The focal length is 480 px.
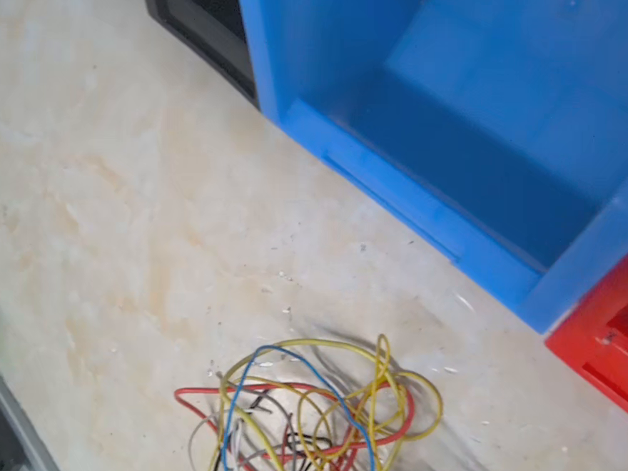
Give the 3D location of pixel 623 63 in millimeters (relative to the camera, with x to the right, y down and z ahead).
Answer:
(131, -67, 222)

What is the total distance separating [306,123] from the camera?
0.742 ft

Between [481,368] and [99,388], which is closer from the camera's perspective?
[481,368]

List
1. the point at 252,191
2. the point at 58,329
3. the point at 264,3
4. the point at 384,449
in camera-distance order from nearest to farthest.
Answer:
the point at 264,3 → the point at 384,449 → the point at 252,191 → the point at 58,329

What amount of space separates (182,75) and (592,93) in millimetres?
246

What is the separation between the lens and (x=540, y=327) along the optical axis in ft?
0.541

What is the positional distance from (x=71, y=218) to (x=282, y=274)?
0.659 ft

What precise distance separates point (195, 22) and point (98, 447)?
0.288 m

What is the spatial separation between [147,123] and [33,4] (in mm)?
178

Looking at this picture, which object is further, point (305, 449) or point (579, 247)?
point (305, 449)

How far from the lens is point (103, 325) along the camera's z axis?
35.3 cm

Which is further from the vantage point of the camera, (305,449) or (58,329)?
(58,329)

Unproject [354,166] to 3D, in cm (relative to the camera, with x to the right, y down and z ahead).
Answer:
(1.7, -2.6, 21.4)

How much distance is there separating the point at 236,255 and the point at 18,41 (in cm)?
29.7

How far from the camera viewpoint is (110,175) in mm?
362

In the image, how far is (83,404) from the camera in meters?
0.356

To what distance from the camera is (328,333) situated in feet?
0.892

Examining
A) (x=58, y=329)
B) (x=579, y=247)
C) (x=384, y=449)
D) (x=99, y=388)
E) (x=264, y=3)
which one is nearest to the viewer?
(x=579, y=247)

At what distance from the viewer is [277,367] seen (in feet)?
0.933

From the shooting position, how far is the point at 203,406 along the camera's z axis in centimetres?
30.7

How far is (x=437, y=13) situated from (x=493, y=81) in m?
0.045

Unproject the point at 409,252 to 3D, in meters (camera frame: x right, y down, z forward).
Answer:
(0.049, 0.010, 0.256)

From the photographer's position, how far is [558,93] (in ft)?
0.757
